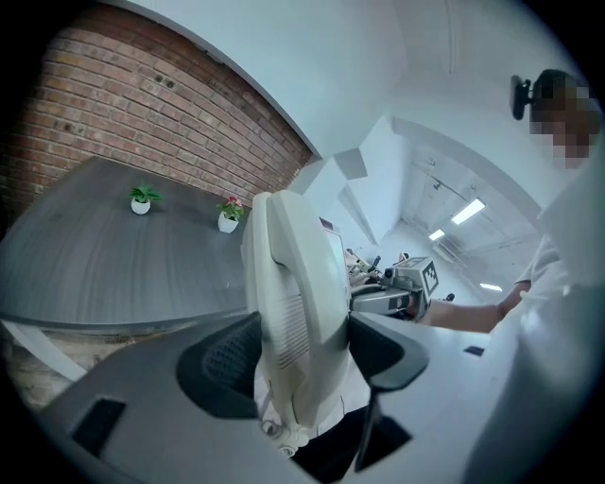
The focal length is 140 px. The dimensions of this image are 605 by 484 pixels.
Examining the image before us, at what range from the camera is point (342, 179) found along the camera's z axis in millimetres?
1269

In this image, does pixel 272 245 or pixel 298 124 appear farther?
pixel 298 124

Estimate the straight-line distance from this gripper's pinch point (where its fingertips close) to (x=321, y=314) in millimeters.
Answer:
39

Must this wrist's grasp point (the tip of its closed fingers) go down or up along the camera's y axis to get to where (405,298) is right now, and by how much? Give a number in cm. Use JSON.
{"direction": "down", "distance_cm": 3.9}

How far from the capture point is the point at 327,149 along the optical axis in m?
1.01

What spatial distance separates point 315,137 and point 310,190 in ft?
1.33

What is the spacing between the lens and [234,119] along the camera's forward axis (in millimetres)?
617

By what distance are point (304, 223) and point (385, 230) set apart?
202.21 inches

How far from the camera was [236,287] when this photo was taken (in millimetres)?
380

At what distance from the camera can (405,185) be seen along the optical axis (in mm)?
2912

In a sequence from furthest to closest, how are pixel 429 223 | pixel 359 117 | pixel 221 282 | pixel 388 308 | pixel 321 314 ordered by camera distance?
pixel 429 223 > pixel 359 117 > pixel 221 282 > pixel 388 308 > pixel 321 314

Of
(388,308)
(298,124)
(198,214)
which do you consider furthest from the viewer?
(298,124)

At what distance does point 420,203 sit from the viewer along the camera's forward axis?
332.1 centimetres

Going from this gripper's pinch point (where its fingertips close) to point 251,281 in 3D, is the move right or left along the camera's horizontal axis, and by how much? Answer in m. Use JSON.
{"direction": "left", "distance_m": 0.043}

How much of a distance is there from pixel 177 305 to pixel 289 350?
0.29 m

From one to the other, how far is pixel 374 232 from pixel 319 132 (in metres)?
3.27

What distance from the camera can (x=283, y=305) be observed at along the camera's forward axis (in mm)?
88

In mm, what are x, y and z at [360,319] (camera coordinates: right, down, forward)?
(34, 46, 75)

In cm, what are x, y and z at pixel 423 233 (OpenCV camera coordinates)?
(439.2, -35.0, 425.0)

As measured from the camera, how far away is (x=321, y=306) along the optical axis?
0.07m

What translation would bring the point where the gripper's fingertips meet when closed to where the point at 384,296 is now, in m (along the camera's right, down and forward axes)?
(0.116, 0.029, 0.082)

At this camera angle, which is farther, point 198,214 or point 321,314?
point 198,214

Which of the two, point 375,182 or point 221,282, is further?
point 375,182

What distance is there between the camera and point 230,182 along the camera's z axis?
0.86m

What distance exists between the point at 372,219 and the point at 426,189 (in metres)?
1.62

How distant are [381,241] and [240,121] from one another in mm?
5791

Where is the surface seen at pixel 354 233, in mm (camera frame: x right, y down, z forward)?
(1178, -196, 3110)
